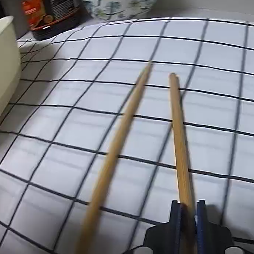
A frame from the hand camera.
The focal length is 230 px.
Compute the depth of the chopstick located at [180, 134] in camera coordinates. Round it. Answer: 6 in, roughly.
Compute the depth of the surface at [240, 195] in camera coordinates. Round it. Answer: 5 in, roughly.
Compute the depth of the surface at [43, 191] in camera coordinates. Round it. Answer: 6 in, roughly.
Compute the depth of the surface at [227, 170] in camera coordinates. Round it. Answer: 5 in, roughly.
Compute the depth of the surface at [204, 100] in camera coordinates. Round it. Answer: 7 in, roughly.
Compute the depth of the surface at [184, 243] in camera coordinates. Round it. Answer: 4 in, roughly.
